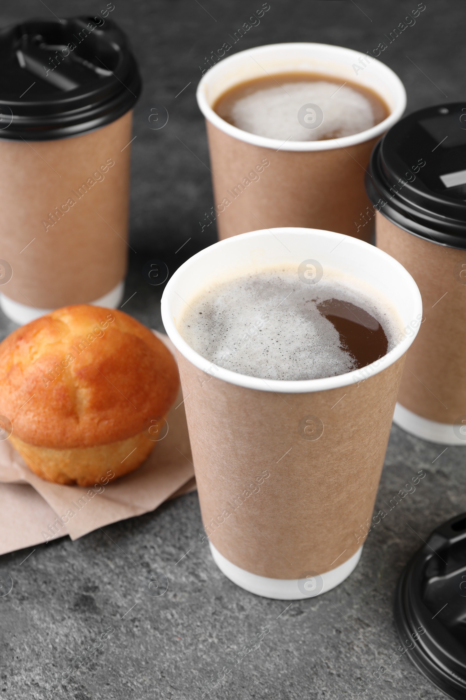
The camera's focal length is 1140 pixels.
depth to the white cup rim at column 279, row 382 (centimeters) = 37.1
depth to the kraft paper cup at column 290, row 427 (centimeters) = 38.4
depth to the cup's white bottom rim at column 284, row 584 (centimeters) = 45.1
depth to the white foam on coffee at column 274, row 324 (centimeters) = 42.0
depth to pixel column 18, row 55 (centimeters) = 55.5
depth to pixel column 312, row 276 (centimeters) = 43.7
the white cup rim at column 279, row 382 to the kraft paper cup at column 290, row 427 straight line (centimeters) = 2.1
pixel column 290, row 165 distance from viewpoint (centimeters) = 51.4
